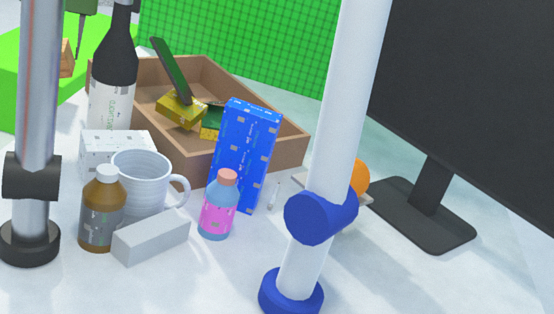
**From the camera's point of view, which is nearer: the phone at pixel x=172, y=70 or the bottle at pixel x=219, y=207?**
The bottle

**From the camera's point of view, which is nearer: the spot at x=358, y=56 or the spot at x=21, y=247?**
The spot at x=358, y=56

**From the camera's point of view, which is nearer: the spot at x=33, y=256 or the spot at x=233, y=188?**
The spot at x=33, y=256

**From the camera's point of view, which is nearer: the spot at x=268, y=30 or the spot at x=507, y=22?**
The spot at x=507, y=22

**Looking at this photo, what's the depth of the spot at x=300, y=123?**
136.8 centimetres

